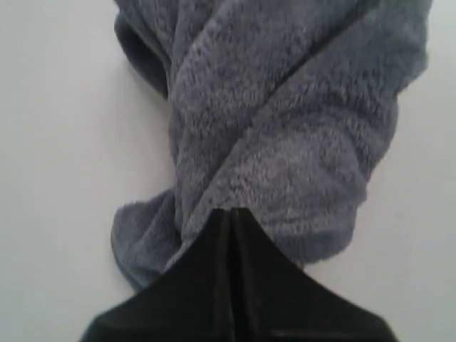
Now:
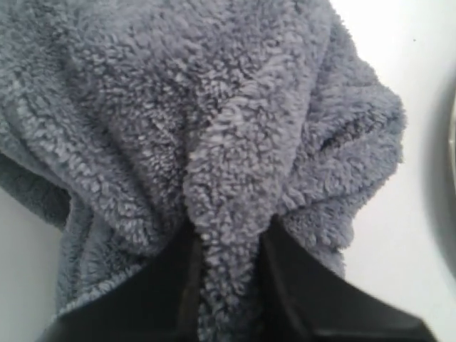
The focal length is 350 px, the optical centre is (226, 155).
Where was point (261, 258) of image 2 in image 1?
on the gripper
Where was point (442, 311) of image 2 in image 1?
out of view
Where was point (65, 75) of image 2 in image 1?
out of view
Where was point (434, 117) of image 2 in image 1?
out of view
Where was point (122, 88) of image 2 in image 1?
out of view
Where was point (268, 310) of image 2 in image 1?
on the gripper
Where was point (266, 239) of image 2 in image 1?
on the gripper
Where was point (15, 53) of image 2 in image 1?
out of view
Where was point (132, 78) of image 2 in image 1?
out of view
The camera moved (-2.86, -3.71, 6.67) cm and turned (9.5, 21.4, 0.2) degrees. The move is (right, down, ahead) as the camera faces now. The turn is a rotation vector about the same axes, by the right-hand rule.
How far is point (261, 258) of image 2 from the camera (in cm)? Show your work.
Same point in image 1: it moves with the camera, so can't triangulate
Depth by eye ~ 9.1 cm
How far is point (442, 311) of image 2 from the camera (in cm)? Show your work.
Same point in image 1: out of view, so can't triangulate
Depth by eye ~ 21.3 cm
